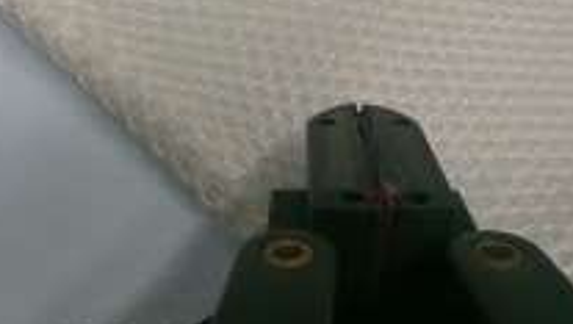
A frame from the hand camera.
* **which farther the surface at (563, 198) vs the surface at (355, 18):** the surface at (355, 18)
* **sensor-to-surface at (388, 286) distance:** 8cm
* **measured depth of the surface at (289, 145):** 10cm
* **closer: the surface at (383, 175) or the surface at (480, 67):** the surface at (383, 175)
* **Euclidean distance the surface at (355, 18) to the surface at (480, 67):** 3cm
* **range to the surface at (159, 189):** 11cm
